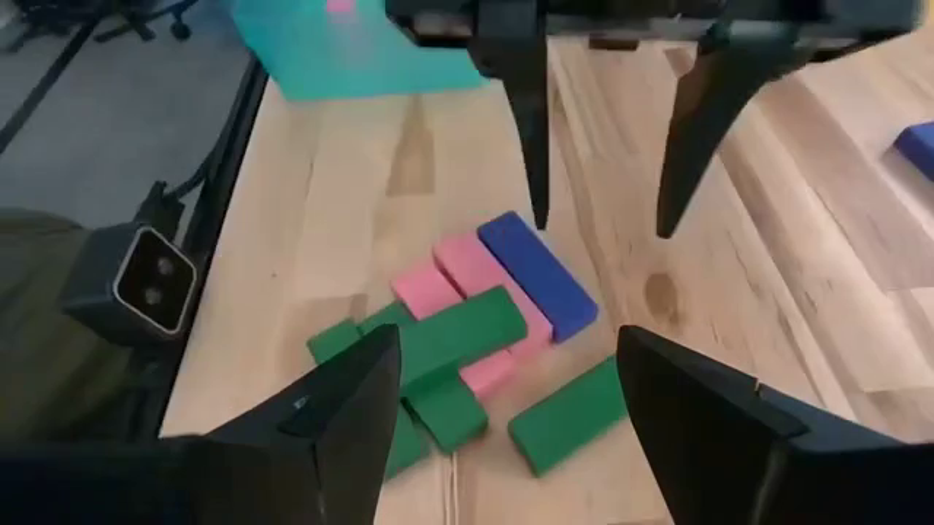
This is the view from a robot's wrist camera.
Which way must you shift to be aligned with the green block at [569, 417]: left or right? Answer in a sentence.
It's right for the green block at [569, 417].
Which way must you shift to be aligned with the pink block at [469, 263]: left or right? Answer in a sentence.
It's left for the pink block at [469, 263].
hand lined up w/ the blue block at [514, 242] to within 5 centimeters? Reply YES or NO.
YES.
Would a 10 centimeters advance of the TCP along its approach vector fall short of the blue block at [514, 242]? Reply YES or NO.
YES.
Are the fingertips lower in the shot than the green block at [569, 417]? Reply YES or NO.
NO.
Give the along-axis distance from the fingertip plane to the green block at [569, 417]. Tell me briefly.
Around 6.8 centimeters to go.
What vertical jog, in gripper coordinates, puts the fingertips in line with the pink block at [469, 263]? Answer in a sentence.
The up/down move of the end effector in its own frame that lines it up with the pink block at [469, 263] is 3.0 centimeters down.
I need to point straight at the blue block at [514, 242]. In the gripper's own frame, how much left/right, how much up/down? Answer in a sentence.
Move the gripper 0.8 centimeters right and 2.2 centimeters down.
